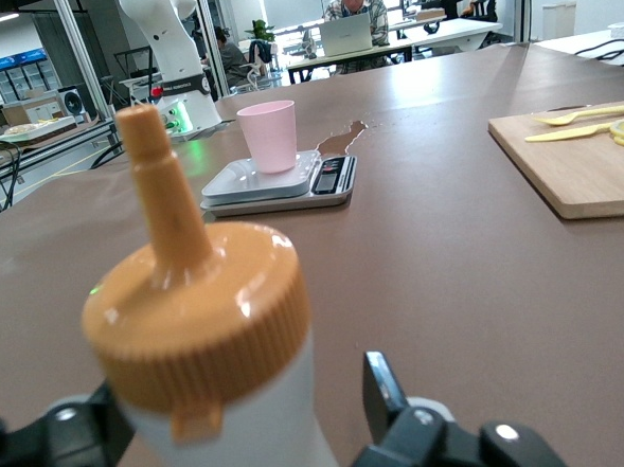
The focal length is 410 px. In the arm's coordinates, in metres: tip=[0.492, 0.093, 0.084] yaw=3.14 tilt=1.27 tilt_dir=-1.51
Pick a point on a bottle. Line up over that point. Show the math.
Bottle: at (243, 405)
Spot straight below the gripper: below the image
Offset right in the image ≈ 0.009 m
Offset up in the image ≈ -0.058 m (measured parallel to the ground, though from here the point appears above the landing spot)
Image right, in the arm's axes = (cos(yaw), sin(yaw)) = (cos(3.14), sin(3.14)) = (-1.000, 0.002)
Image up, in the arm's axes = (-sin(yaw), cos(yaw)) = (-0.002, -1.000)
Move = offset right × image right + offset up × image up = 0.009 × (-1.000, 0.002) + (-0.058) × (-0.002, -1.000) = (-0.009, 0.058) m
Goal = tip + move = (0.492, 0.093) + (-0.009, 0.058) = (0.483, 0.151) m
Distance to move = √((-0.009)² + 0.058²) = 0.059 m
Lined up before the move (within 0.02 m)? 0.059 ≥ 0.02, so no
